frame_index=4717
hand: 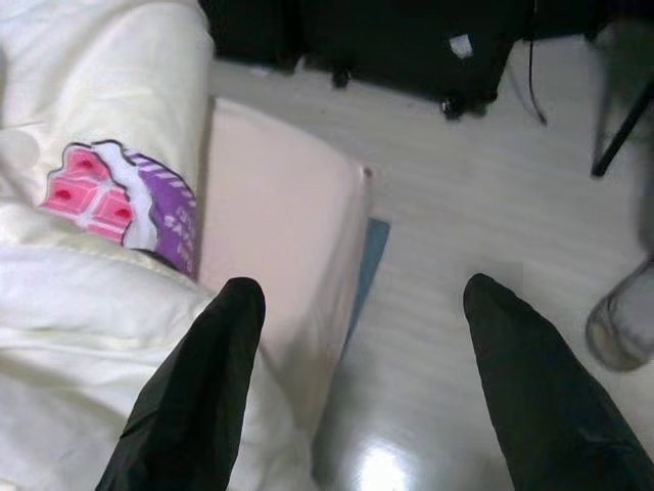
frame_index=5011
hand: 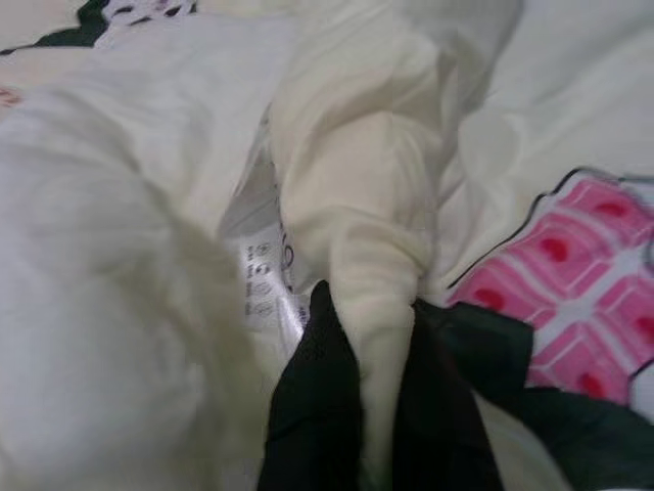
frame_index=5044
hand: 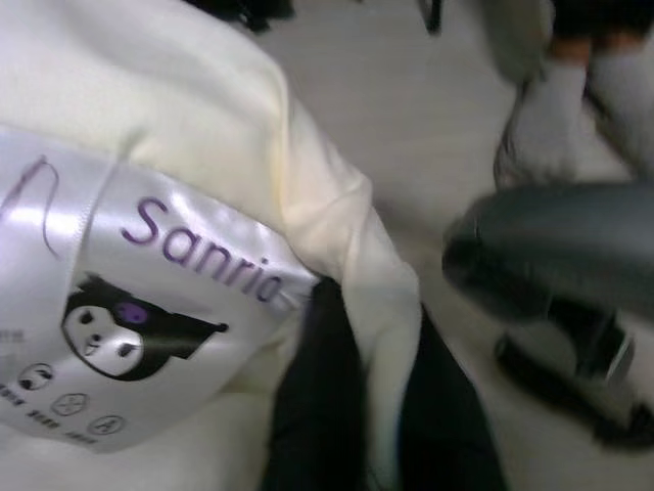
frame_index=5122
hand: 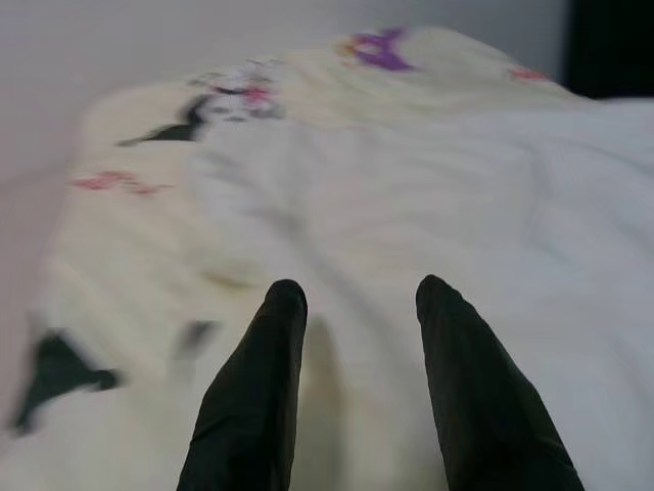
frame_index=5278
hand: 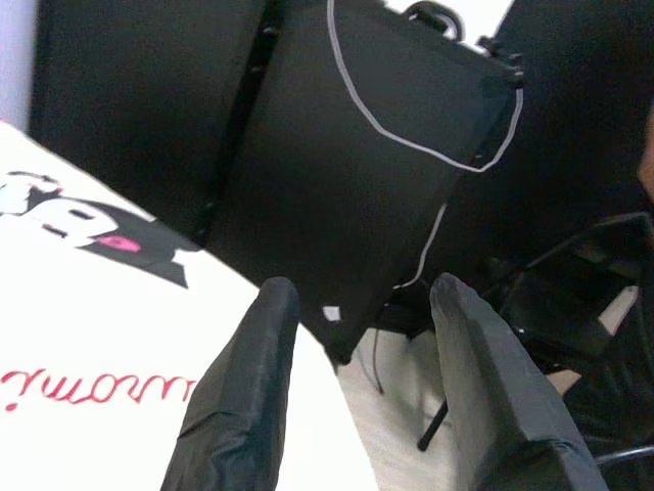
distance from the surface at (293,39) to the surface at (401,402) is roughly 36in
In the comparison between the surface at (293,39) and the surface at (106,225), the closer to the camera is the surface at (106,225).
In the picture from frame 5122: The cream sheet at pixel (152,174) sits 19in from the camera.
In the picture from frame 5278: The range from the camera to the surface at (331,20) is 30in.
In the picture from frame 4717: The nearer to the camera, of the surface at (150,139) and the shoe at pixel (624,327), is the surface at (150,139).
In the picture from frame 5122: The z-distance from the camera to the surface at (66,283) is 14in.
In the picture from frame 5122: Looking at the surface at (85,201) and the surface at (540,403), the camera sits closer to the surface at (540,403).
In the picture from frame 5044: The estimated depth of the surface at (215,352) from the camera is 3in.
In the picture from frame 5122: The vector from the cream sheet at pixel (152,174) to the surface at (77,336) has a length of 9in.
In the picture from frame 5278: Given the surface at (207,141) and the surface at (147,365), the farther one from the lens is the surface at (207,141).
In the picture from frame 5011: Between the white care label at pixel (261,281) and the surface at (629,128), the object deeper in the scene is the surface at (629,128).
